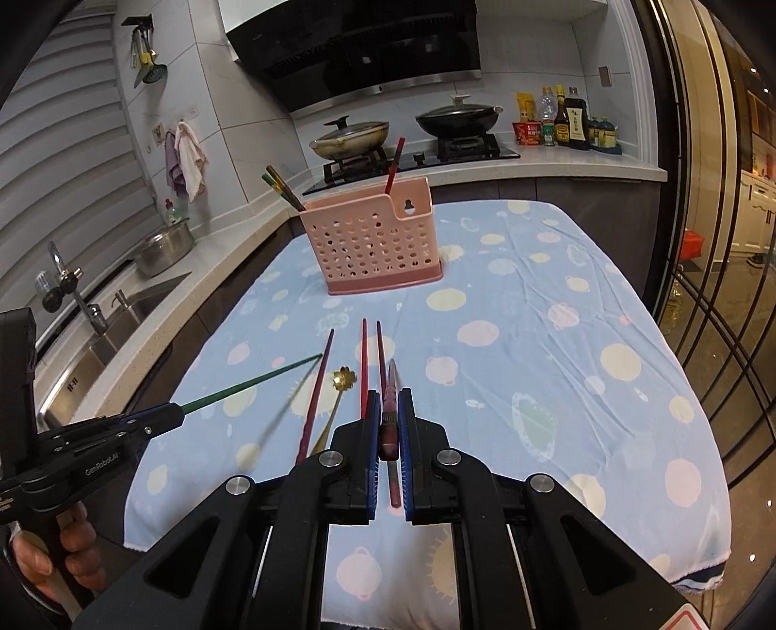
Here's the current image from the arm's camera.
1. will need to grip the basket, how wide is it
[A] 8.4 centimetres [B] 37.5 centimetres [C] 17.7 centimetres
C
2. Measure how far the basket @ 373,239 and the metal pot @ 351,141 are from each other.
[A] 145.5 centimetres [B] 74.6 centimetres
B
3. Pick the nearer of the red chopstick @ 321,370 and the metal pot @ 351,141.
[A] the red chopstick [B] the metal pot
A
